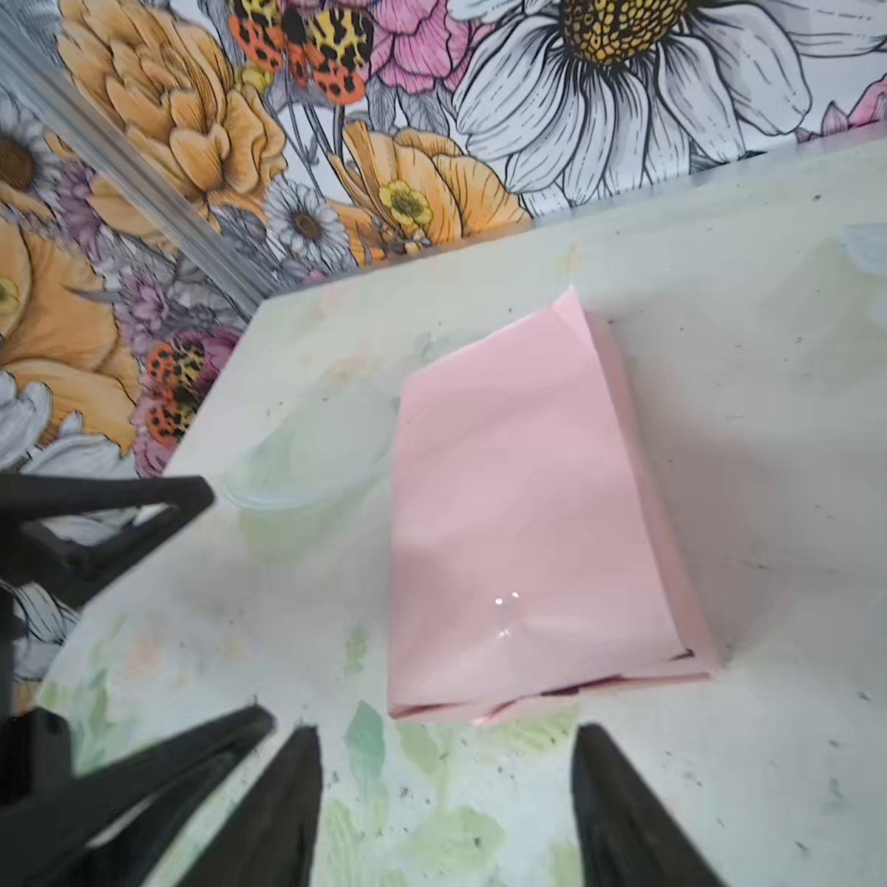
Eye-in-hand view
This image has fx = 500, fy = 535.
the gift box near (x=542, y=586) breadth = 5.4 inches
